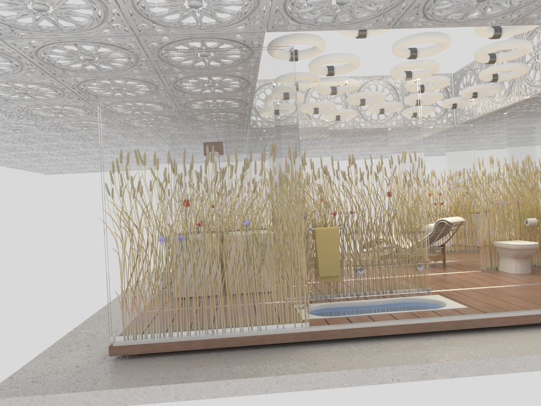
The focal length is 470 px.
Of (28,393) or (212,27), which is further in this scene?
(212,27)

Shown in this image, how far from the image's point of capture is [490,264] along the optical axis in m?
7.04

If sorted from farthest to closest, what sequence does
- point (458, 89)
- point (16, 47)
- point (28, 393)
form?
point (458, 89)
point (16, 47)
point (28, 393)

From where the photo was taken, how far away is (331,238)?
5.51 m

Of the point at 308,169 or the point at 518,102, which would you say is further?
the point at 518,102

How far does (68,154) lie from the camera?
40.1 ft

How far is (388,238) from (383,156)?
3.25 ft

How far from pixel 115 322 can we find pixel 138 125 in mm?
1774

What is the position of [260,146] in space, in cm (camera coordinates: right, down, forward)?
(-9, -52, 430)

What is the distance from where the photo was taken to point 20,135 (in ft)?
29.7

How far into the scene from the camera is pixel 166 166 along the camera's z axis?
423 centimetres

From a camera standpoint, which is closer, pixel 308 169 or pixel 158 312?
pixel 158 312

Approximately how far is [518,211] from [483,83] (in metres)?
3.73

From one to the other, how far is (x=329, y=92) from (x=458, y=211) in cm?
528

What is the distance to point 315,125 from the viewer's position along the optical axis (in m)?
5.60

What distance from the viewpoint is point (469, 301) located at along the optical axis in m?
5.08

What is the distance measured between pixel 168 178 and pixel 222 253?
83 cm

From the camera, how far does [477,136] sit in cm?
705

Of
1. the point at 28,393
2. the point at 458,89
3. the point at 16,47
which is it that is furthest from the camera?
the point at 458,89

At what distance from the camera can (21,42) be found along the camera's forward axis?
4.36 m

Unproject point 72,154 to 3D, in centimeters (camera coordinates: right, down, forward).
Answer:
(-520, -127, 1228)

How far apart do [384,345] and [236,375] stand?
1.41 m

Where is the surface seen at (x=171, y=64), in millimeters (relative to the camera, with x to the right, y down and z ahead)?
(-893, -1252, 4246)
